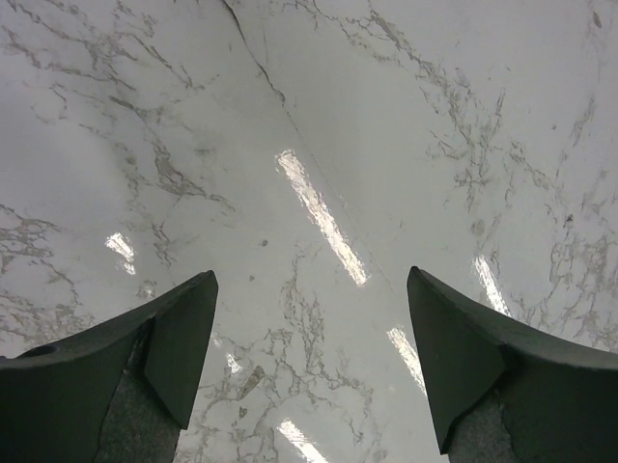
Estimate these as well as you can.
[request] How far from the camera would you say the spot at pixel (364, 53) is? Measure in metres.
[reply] The depth is 0.22 m.
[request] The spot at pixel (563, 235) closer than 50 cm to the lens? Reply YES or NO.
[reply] YES.
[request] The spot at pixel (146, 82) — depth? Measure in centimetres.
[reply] Close to 18 cm.
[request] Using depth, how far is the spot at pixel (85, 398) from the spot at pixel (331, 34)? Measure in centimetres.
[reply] Roughly 21 cm in a straight line.
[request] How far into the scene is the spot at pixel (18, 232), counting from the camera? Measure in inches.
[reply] The spot at pixel (18, 232) sits about 7 in away.
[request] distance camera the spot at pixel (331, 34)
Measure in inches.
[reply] It's roughly 8 in from the lens.
